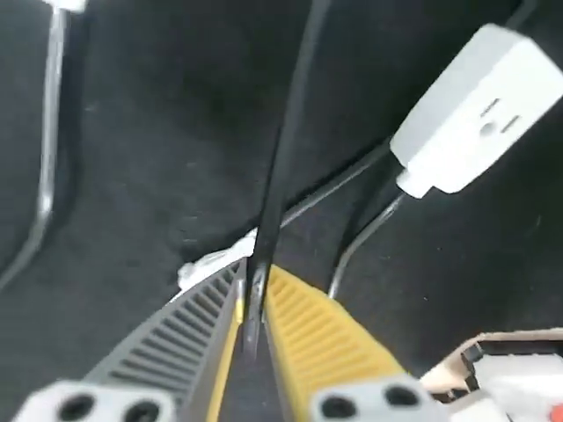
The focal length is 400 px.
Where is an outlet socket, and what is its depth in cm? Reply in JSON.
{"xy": [479, 122], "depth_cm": 12.6}
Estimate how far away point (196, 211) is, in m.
0.16
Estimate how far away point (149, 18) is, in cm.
11.9
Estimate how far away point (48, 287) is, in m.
0.17
